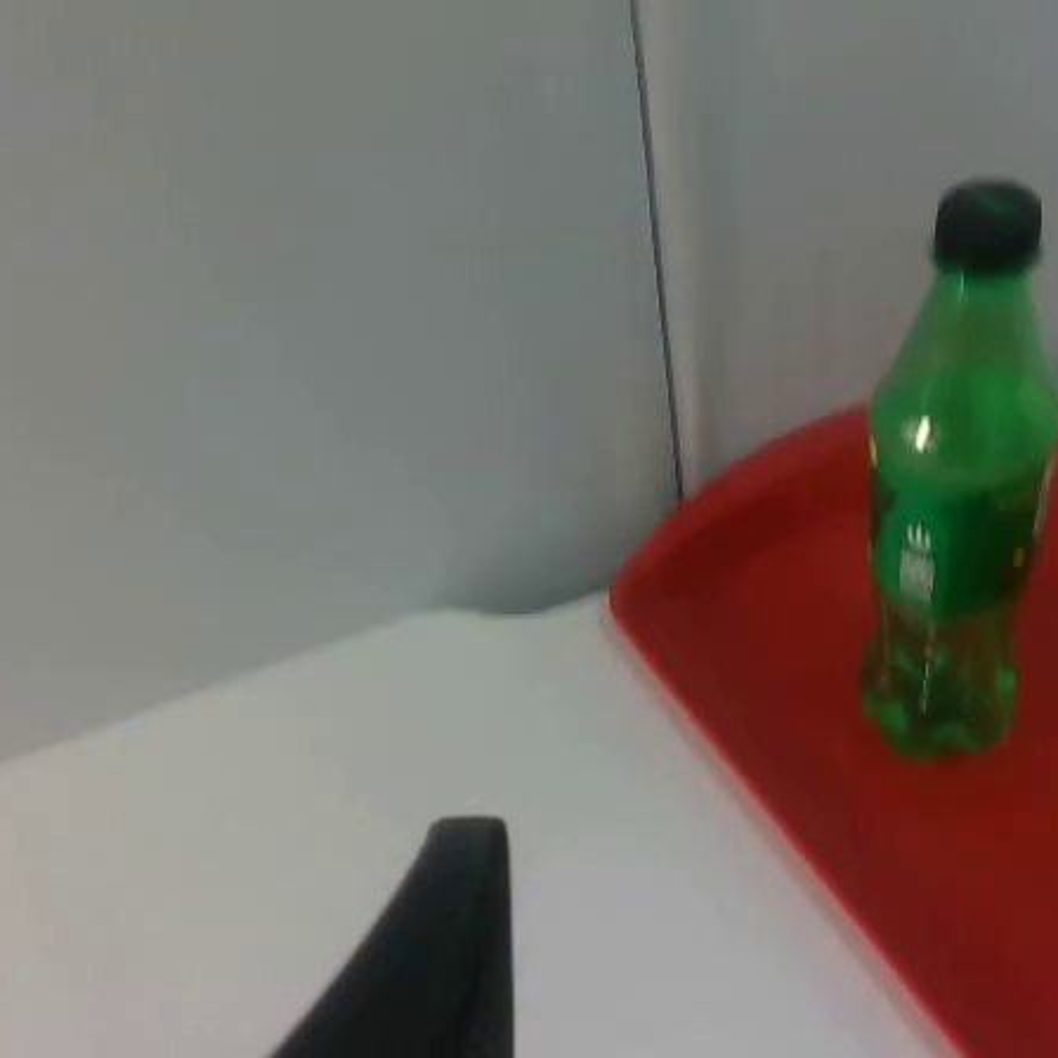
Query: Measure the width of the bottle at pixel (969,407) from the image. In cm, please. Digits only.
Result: 5.4
